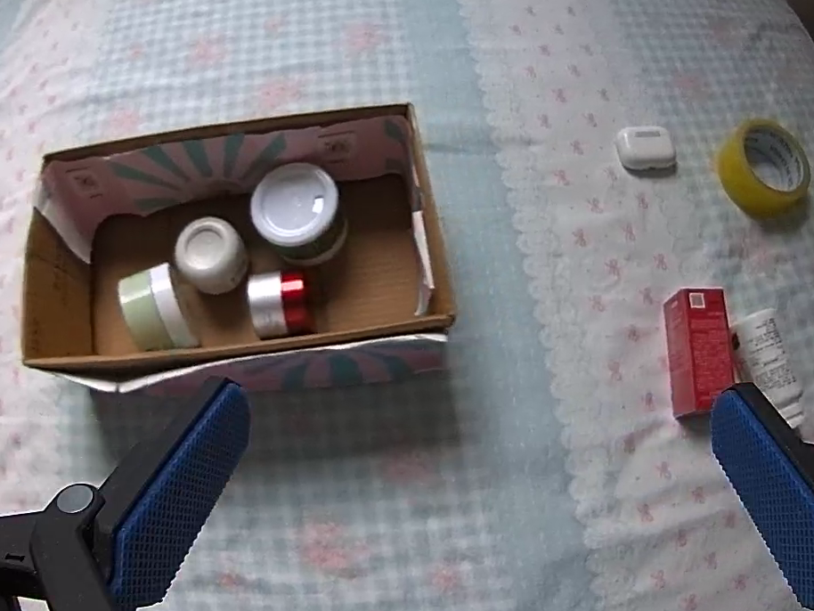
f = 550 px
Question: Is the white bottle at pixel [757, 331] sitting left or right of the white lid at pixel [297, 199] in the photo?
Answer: Right

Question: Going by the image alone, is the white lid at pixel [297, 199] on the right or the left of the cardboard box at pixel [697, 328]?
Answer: Left

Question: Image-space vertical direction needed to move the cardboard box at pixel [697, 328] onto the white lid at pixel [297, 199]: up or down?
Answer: Up

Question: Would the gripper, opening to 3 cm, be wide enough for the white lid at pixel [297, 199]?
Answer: Nope

